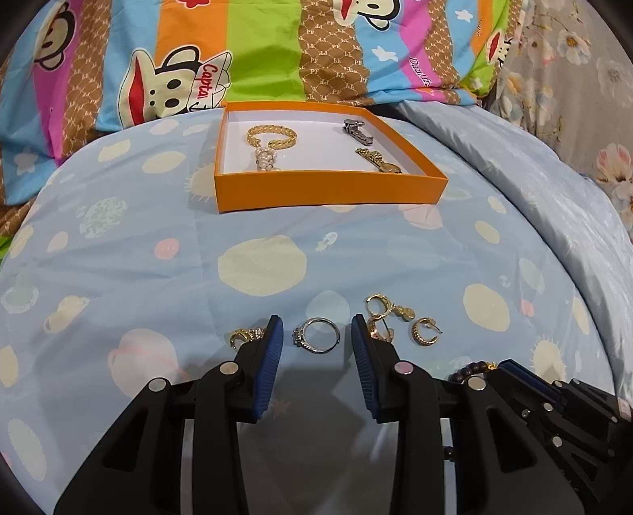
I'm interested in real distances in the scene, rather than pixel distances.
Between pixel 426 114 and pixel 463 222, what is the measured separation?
0.301 meters

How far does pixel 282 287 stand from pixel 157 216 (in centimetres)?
11.7

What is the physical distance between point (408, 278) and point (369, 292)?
33 mm

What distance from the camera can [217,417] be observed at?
0.177 feet

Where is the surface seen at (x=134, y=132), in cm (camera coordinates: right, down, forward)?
(-27.1, -18.5, 25.8)

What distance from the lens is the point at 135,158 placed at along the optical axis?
212 mm

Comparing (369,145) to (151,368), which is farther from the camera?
(369,145)

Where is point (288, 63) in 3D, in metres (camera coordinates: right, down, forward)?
(-0.054, -0.369, 0.363)

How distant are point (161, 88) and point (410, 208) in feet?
1.401

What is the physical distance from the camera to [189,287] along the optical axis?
0.429ft

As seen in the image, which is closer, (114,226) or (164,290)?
(164,290)

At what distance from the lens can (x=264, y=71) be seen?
0.357 meters

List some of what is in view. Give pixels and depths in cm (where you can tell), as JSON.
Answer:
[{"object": "orange box", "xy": [329, 189], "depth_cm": 18.2}, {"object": "gold bangle", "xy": [272, 136]}, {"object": "bedsheet", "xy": [156, 269], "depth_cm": 13.4}, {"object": "silver ring", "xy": [317, 336]}, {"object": "small gold earring", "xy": [245, 336]}, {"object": "striped cartoon-print quilt", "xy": [236, 48]}]

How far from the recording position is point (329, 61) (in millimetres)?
387

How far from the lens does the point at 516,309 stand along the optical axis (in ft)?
0.503

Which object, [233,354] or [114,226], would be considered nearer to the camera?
[233,354]

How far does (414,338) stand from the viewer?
5.13 inches

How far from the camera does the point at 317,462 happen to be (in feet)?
0.274
